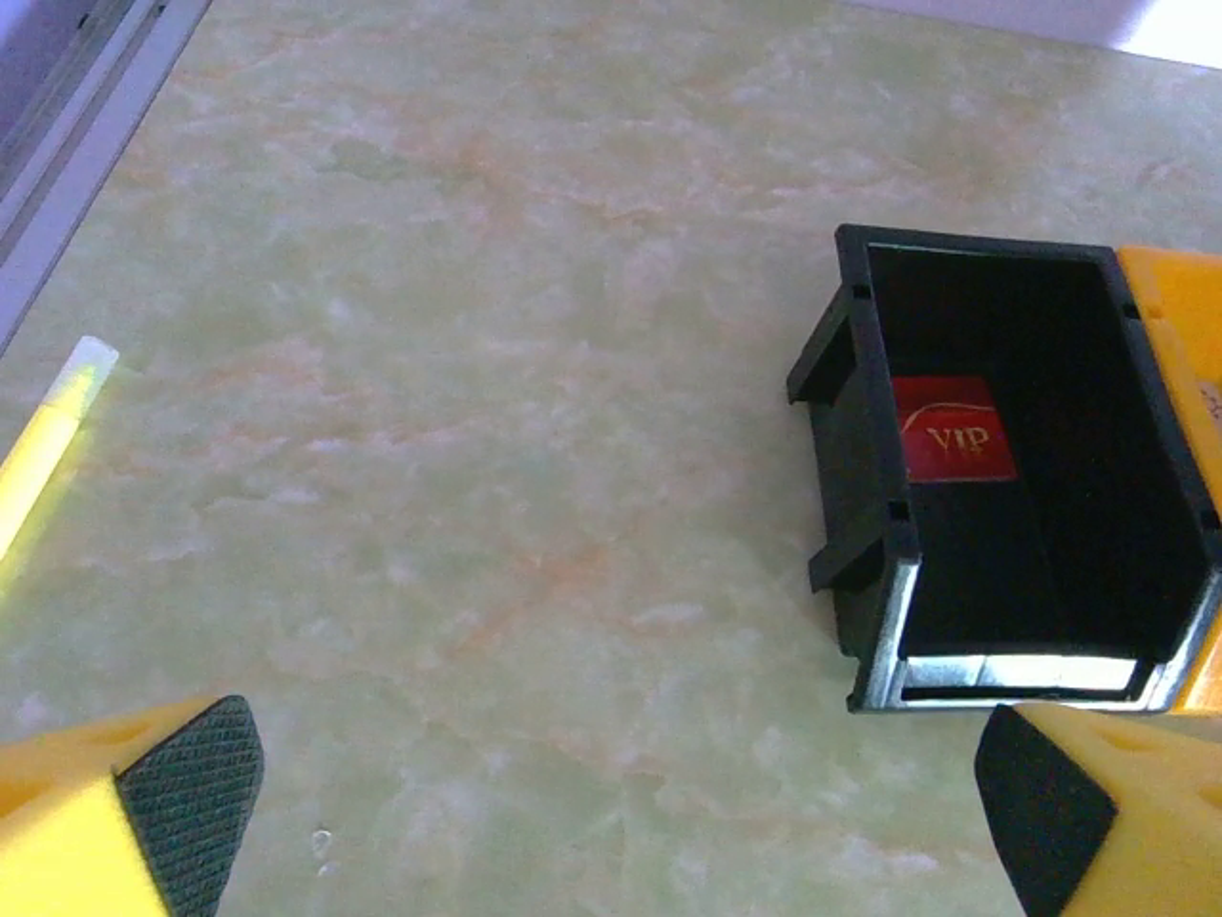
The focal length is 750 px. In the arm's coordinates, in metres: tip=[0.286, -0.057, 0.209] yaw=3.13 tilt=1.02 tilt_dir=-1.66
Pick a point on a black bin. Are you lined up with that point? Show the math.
Black bin: pixel (1011, 480)
Where the gripper would land if lowered straight down: (554, 803)
Gap right in the image ≈ 0.198 m
Gap up in the image ≈ 0.137 m
Image right, in the arm's axes = (cos(yaw), sin(yaw)) = (cos(3.13), sin(3.13)) = (-1.000, 0.012)
Image up, in the arm's axes = (-sin(yaw), cos(yaw)) = (-0.012, -1.000)
Move = gap right × image right + gap up × image up = 0.198 × (-1.000, 0.012) + 0.137 × (-0.012, -1.000) = (-0.200, -0.135) m
Goal = tip + move = (0.286, -0.057) + (-0.200, -0.135) = (0.086, -0.192) m
Distance to move = √((-0.200)² + (-0.135)²) = 0.241 m
Lined up (within 0.02 m)? 0.241 ≥ 0.02, so no
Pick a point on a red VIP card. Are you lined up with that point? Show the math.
Red VIP card: pixel (951, 430)
Where the gripper would land if lowered straight down: (554, 803)
Gap right in the image ≈ 0.174 m
Gap up in the image ≈ 0.160 m
Image right, in the arm's axes = (cos(yaw), sin(yaw)) = (cos(3.13), sin(3.13)) = (-1.000, 0.012)
Image up, in the arm's axes = (-sin(yaw), cos(yaw)) = (-0.012, -1.000)
Move = gap right × image right + gap up × image up = 0.174 × (-1.000, 0.012) + 0.160 × (-0.012, -1.000) = (-0.176, -0.158) m
Goal = tip + move = (0.286, -0.057) + (-0.176, -0.158) = (0.110, -0.215) m
Distance to move = √((-0.176)² + (-0.158)²) = 0.237 m
Lined up (within 0.02 m)? 0.237 ≥ 0.02, so no
